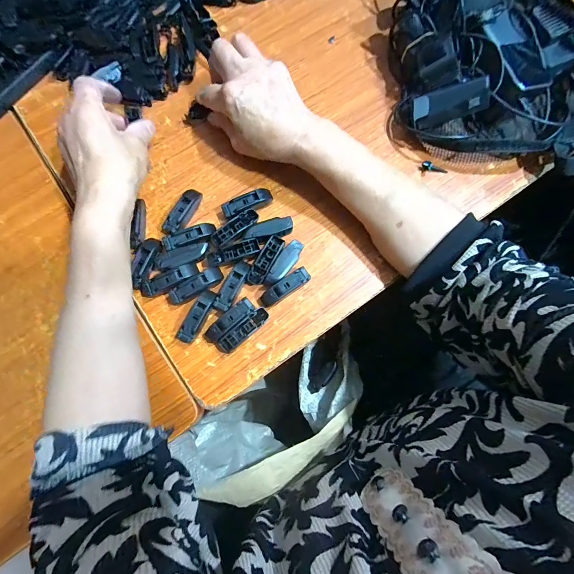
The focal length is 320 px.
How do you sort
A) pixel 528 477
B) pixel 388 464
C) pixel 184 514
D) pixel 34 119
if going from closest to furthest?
pixel 528 477 < pixel 184 514 < pixel 388 464 < pixel 34 119

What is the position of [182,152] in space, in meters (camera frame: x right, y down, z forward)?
(-0.121, -0.155, 0.370)

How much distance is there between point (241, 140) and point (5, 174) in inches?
10.59

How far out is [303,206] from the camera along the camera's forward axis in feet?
1.176

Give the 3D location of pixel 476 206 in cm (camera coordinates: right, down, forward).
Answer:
(21.7, -9.2, 36.7)

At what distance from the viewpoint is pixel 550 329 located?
21.4 cm

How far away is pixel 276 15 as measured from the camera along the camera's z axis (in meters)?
0.411

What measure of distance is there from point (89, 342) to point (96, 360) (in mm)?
15

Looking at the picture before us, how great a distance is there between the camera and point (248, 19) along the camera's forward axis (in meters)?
0.407

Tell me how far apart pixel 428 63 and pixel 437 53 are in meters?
0.011

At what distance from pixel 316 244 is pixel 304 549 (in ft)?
0.864

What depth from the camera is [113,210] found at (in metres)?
0.278

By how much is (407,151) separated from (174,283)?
0.304 metres

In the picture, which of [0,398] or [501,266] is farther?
[0,398]

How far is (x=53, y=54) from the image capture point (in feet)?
1.195

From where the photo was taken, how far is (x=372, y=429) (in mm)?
337

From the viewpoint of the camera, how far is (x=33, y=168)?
36.1cm

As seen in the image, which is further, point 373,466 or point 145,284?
point 145,284

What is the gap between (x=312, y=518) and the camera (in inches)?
9.79

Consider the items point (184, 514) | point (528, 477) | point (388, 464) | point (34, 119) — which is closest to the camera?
point (528, 477)

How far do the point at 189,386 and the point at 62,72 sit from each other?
15.13 inches

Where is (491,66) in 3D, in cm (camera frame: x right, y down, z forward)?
(21.0, -22.7, 32.9)

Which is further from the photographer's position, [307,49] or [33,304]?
[307,49]
